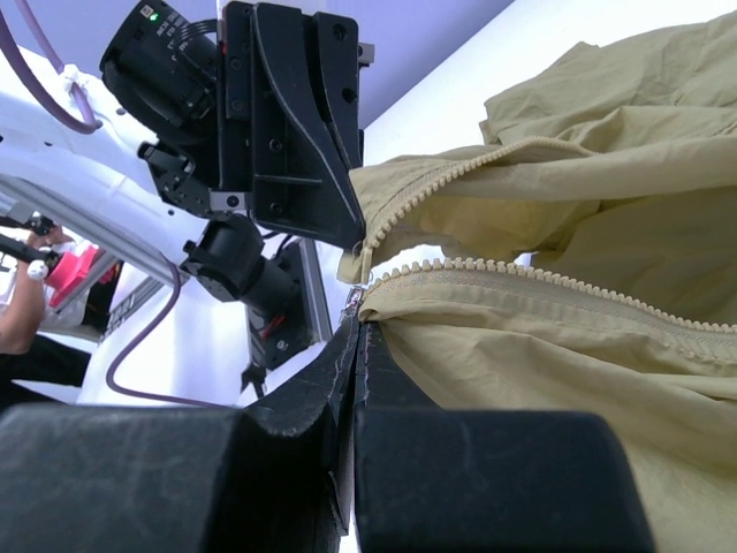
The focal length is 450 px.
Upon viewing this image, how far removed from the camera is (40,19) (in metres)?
0.602

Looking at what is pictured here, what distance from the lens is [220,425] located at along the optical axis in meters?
0.033

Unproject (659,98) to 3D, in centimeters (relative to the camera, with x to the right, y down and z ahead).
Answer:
(22.0, -13.8, 35.0)

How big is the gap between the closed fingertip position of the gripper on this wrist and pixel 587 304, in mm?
79

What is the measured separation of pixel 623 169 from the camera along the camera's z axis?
19.6 centimetres

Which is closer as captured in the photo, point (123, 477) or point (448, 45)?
point (123, 477)

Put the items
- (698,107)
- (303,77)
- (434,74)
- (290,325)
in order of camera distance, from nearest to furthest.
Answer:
(303,77), (698,107), (290,325), (434,74)

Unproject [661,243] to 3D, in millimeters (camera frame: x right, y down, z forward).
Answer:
(176, -19, 278)

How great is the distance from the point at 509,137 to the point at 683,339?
11.36 inches

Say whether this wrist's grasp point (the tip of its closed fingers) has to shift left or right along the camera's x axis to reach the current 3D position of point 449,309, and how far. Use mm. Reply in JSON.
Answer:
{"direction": "right", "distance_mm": 27}

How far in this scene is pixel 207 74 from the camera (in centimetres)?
25.8

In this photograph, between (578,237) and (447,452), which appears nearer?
(447,452)

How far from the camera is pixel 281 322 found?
0.561m

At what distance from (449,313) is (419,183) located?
5.3cm

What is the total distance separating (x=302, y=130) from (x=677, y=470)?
0.687ft

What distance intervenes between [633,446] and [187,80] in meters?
0.288

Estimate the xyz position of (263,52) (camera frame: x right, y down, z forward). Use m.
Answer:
(-0.048, -0.094, 0.190)

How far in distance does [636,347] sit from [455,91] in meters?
0.521

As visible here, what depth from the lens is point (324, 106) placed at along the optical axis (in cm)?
19.4

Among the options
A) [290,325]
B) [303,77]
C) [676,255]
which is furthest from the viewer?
[290,325]

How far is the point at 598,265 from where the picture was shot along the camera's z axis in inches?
11.82

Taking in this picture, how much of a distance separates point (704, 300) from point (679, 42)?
23.0 centimetres

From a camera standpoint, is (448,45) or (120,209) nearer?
(120,209)

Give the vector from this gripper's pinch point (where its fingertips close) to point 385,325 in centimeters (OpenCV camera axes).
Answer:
(0.8, -0.3, -0.8)

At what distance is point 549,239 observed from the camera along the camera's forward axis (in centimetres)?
31.4

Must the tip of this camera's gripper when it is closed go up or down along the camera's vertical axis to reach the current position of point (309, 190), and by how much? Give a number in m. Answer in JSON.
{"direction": "up", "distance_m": 0.055}

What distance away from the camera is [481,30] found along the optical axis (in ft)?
2.189
